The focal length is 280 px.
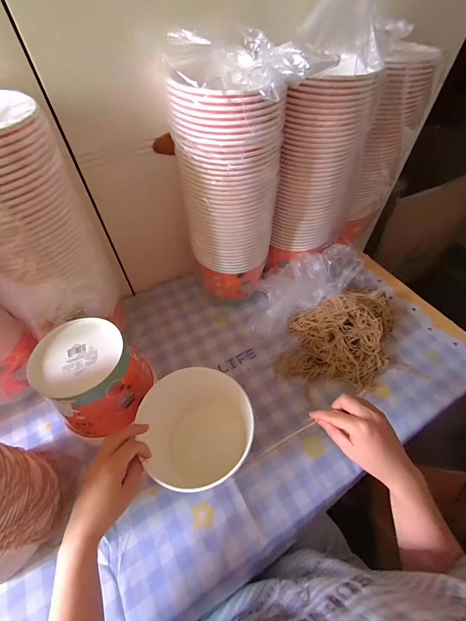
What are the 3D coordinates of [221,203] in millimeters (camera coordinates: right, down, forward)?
(-19, -173, 457)

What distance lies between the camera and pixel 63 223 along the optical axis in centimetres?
37.8

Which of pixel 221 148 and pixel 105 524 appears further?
pixel 221 148

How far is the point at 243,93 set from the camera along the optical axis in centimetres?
34.4

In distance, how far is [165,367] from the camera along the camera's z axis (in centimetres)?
59.8

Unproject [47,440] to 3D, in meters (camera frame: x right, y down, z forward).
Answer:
(-0.331, 0.232, 0.504)

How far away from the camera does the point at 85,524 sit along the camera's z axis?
0.308 metres

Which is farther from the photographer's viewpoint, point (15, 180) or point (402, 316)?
point (402, 316)

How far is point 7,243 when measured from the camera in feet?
1.083

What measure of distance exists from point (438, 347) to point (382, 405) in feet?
0.714

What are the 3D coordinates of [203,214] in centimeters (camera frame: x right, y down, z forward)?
(-5.1, -16.4, 47.8)

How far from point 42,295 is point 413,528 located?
1.849 feet

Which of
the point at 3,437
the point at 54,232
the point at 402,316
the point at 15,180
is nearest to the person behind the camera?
the point at 15,180

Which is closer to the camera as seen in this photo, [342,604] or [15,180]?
[342,604]

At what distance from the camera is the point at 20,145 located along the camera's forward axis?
0.979 feet

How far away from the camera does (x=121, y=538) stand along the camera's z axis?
0.423m

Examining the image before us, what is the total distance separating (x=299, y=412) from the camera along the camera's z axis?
0.540 m

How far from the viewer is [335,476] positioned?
47.0 centimetres

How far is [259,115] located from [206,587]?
646 mm

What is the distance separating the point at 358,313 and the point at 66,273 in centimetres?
52.9

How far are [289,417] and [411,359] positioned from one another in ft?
1.019

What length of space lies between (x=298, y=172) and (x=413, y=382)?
478mm

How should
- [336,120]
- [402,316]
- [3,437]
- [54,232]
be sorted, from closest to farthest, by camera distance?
1. [54,232]
2. [336,120]
3. [3,437]
4. [402,316]
